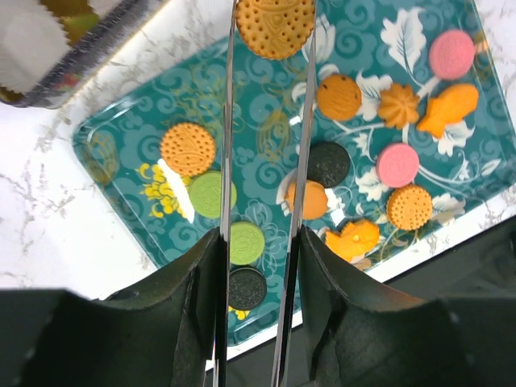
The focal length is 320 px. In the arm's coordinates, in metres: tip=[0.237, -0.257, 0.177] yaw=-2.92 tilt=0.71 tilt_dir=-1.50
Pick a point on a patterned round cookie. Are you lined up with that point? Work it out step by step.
Patterned round cookie: at (274, 24)
Spot straight below the gripper: (240, 185)
Gap right in the image ≈ 0.017 m
Gap up in the image ≈ 0.110 m
Image right, in the arm's axes = (cos(yaw), sin(yaw)) = (cos(-2.92), sin(-2.92)) = (-0.976, -0.220)
Image up, in the arm's axes = (-sin(yaw), cos(yaw)) = (0.220, -0.976)
Move = gap right × image right + gap up × image up = 0.017 × (-0.976, -0.220) + 0.110 × (0.220, -0.976) = (0.008, -0.111) m
Goal = tip + move = (0.237, -0.257) + (0.008, -0.111) = (0.245, -0.368) m
Length of the move = √(0.008² + (-0.111)²) = 0.111 m
Lined up (within 0.02 m)? 0.111 ≥ 0.02, so no
